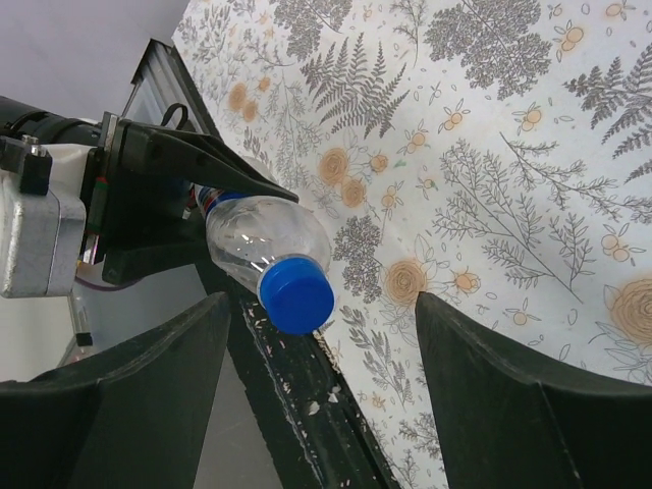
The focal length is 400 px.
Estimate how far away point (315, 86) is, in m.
0.447
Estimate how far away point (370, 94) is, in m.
0.396
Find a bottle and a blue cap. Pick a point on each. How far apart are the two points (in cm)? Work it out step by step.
Bottle: pixel (268, 241), depth ≈ 19.2 cm
Blue cap: pixel (297, 297), depth ≈ 16.9 cm
Gap across the image ≈ 2.9 cm
Depth gap = 19.2 − 16.9 = 2.3 cm
Distance = √(gap across the image² + depth gap²) = √(2.9² + 2.3²) = 3.7 cm
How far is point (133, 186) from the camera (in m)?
0.218
